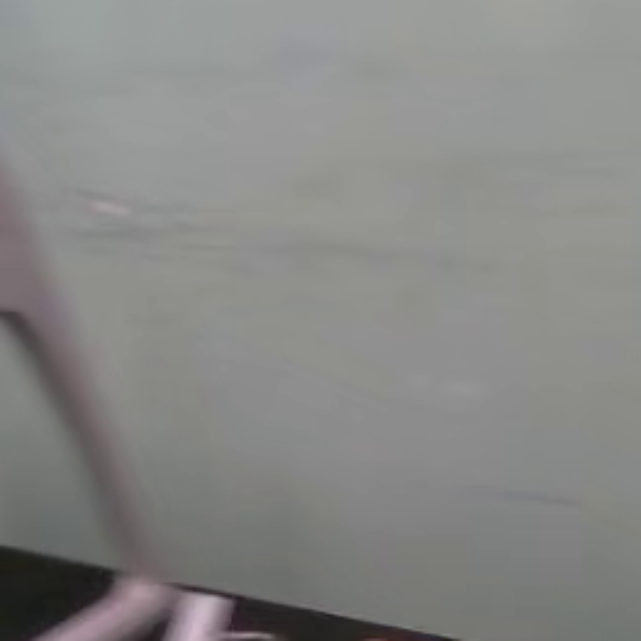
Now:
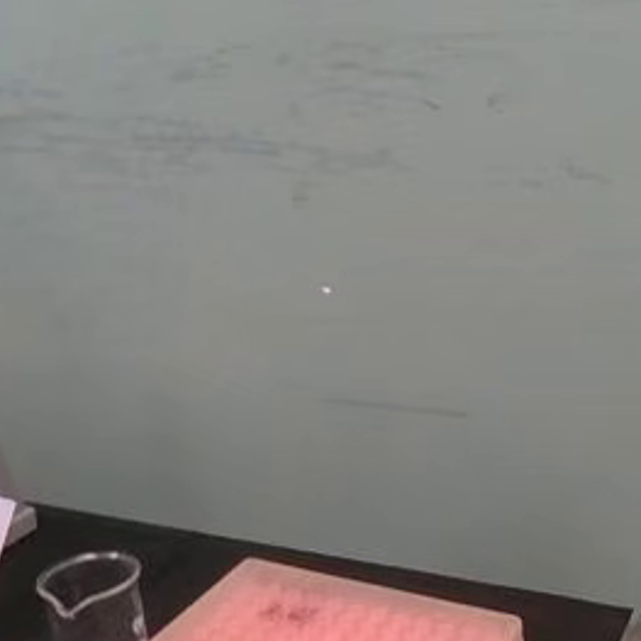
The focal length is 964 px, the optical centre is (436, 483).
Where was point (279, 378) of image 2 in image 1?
[400, 466]
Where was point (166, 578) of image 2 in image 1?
out of view
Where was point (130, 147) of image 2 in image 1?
[270, 257]
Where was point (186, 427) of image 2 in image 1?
[313, 510]
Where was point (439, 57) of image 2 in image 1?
[554, 174]
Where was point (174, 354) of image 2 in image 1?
[304, 443]
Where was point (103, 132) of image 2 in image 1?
[247, 244]
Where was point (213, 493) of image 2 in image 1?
[336, 572]
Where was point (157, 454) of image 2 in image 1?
[285, 535]
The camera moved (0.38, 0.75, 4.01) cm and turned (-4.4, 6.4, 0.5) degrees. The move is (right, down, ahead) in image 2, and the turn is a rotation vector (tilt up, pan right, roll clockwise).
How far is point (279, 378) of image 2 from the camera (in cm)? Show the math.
Same point in image 1: (400, 466)
Lens distortion: small
With the camera's turn undone = (400, 466) rotated by (4.4, -6.4, -0.5) degrees = (290, 392)
Disparity in y = 392 − 378 = 14 px
Pixels from centre = 392 − 483 = -91 px
Depth = (focal length × move down − pixels from centre × move ahead) / disparity = (964 × 0.75 − (-91) × 4.01) / 14 = (723 − (-364.91)) / 14 = 1087.91 / 14 = 77.7 cm
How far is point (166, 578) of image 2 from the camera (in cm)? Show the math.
Same point in image 1: out of view, so can't triangulate
Depth ≈ 47.1 cm
